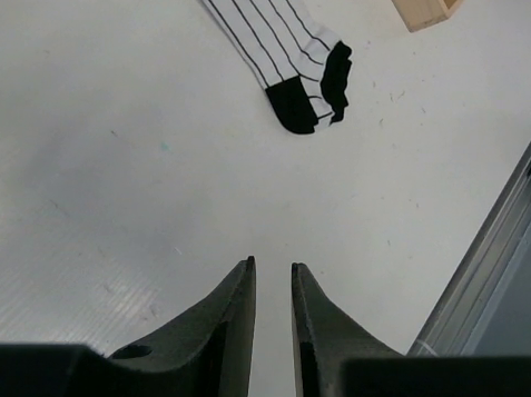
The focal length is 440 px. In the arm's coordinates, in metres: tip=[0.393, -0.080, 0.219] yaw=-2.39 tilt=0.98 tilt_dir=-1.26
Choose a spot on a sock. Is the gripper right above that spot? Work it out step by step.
Sock: at (297, 59)
Going straight down, the gripper lands at: (135, 234)
Gap right in the image ~ 0.137 m
Gap up in the image ~ 0.153 m
Image right, in the arm's axes = (cos(yaw), sin(yaw)) = (cos(-2.39), sin(-2.39)) = (-0.731, -0.683)
Image up, in the arm's axes = (-sin(yaw), cos(yaw)) = (0.683, -0.731)
Move = gap right * image right + gap up * image up = 0.137 * (-0.731, -0.683) + 0.153 * (0.683, -0.731) = (0.004, -0.205) m
Target = tip + move = (0.393, -0.080) + (0.004, -0.205) = (0.397, -0.285) m
Distance to move = sqrt(0.004**2 + (-0.205)**2) = 0.205 m
Lined up (within 0.02 m)? 0.205 >= 0.02, so no
